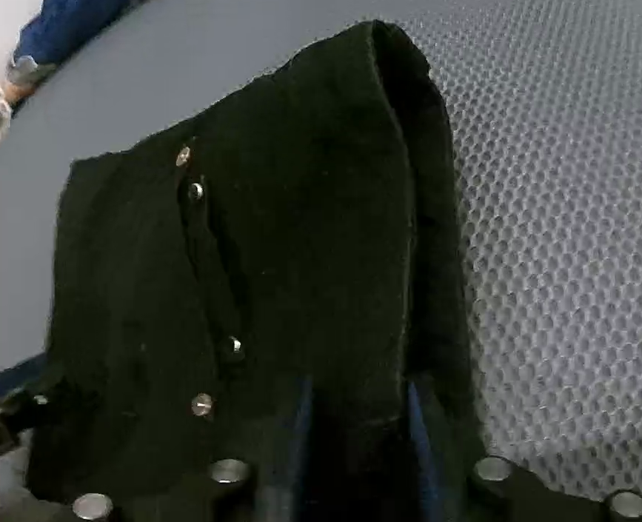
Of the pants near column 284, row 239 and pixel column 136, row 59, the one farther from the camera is pixel column 136, row 59.
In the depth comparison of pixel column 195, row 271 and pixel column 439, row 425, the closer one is pixel column 439, row 425.
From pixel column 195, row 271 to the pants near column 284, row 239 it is 4 cm.
